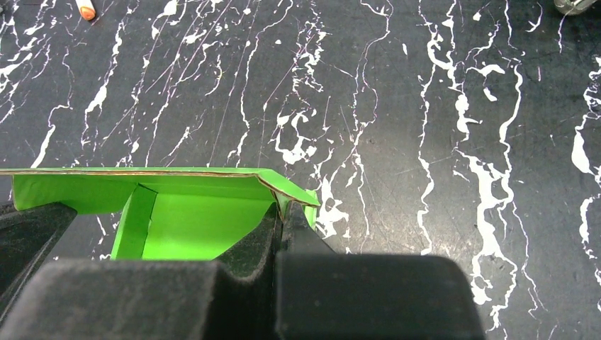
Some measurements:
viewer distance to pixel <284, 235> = 99 millimeters
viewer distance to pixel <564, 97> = 201 millimeters
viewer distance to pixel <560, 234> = 178 millimeters
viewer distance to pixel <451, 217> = 191 millimeters
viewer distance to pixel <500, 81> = 212 millimeters
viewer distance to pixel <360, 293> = 31 millimeters
